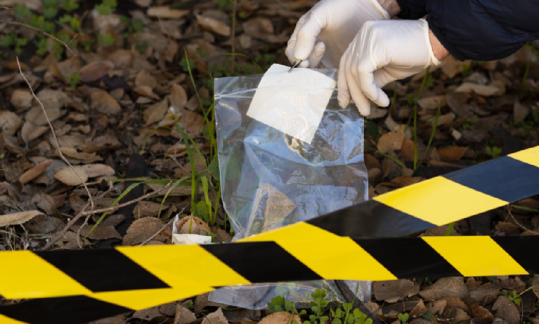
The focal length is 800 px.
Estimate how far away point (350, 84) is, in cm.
96.5
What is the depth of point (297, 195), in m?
0.96
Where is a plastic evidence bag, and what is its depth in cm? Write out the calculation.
Position in the image: (286, 165)
Endpoints: (284, 297), (286, 66)
Apparent span = √((286 - 284)² + (297 - 66)²) = 231 px
Real span ≈ 28.1 cm
Depth = focal length · real span / apparent span = 800 · 28.1 / 231 = 97.3 cm
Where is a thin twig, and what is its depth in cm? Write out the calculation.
Position in the image: (54, 135)
Endpoints: (15, 57), (93, 208)
Apparent span = √((93 - 15)² + (208 - 57)²) = 170 px
Real span ≈ 19.9 cm
Depth = focal length · real span / apparent span = 800 · 19.9 / 170 = 93.6 cm
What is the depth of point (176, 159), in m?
1.13
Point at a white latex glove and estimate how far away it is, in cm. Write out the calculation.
Position in the image: (382, 60)
Endpoints: (337, 97), (426, 23)
Apparent span = √((426 - 337)² + (97 - 23)²) = 116 px
Real span ≈ 14.1 cm
Depth = focal length · real span / apparent span = 800 · 14.1 / 116 = 97.2 cm
